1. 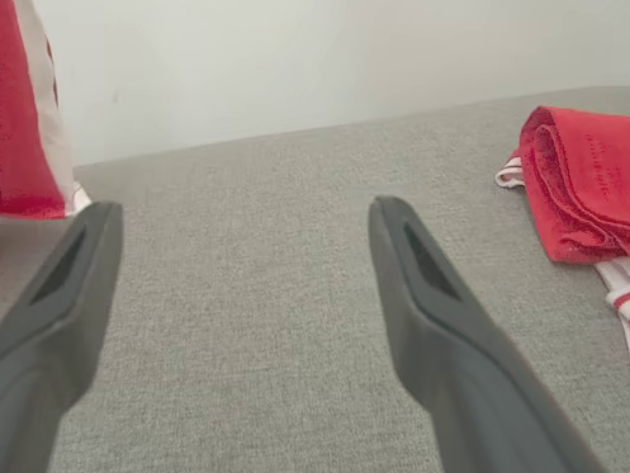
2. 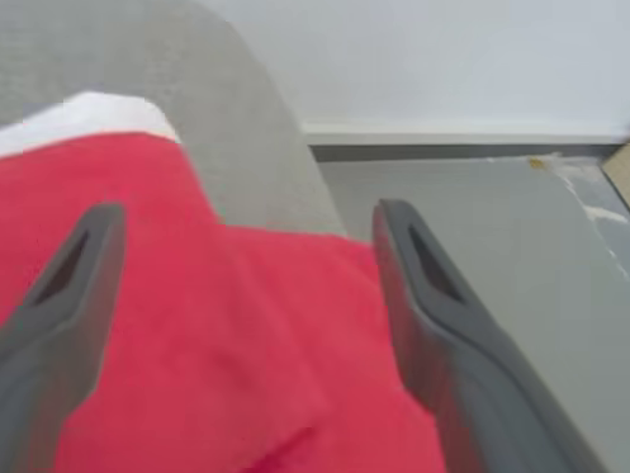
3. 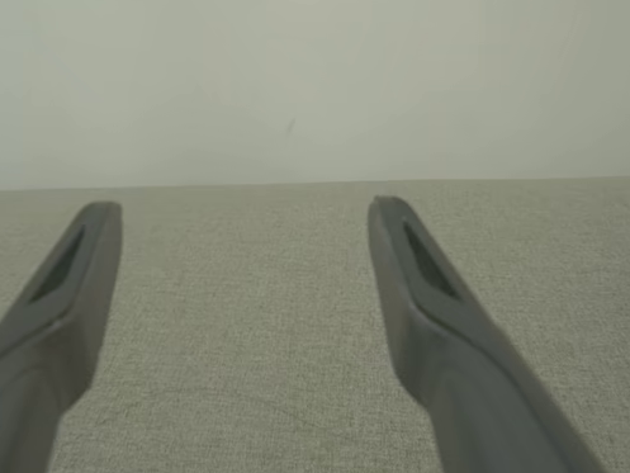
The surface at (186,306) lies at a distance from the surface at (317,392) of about 103 mm.
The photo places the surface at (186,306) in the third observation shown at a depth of 354 mm.
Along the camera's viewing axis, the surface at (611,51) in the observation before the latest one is 714 mm out.
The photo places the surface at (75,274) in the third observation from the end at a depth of 91 mm.
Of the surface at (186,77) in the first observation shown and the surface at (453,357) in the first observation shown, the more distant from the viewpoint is the surface at (186,77) in the first observation shown.
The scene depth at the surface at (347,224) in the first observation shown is 339 mm.
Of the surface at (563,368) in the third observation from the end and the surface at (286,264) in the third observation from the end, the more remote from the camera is the surface at (286,264) in the third observation from the end.
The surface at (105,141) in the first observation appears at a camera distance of 619 mm.
